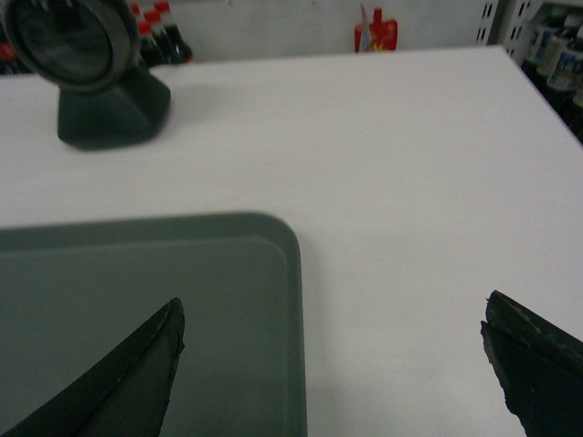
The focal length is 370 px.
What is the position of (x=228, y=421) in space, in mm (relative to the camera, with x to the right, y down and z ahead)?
(-30, 98, 174)

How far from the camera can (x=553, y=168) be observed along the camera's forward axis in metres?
0.29

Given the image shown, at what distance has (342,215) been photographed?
0.887 ft

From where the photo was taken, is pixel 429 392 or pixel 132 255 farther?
pixel 132 255

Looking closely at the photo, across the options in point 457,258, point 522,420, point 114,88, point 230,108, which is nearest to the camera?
point 522,420

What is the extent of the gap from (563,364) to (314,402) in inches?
5.12

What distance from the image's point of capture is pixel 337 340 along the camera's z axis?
201 millimetres

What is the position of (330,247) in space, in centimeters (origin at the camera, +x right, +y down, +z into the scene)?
(2.7, 2.0, 24.9)

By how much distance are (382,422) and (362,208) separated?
14.9 cm

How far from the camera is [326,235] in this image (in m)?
0.26

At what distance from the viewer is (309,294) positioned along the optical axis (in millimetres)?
224

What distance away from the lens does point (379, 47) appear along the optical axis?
0.87 m

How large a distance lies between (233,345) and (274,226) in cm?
8.1

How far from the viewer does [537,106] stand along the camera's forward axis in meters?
0.36

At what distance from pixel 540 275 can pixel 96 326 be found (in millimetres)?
273

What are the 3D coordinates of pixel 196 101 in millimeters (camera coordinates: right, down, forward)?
(-110, -136, 428)

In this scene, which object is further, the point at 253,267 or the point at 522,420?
the point at 253,267

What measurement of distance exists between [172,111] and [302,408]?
0.36 m

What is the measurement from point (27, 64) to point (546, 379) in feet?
1.30

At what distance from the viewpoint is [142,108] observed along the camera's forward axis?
35.1 centimetres

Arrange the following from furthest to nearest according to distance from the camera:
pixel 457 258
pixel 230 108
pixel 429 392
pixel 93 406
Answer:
pixel 230 108 > pixel 457 258 > pixel 429 392 > pixel 93 406

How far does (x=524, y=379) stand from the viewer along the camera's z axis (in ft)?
0.27

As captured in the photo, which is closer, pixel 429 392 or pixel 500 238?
pixel 429 392
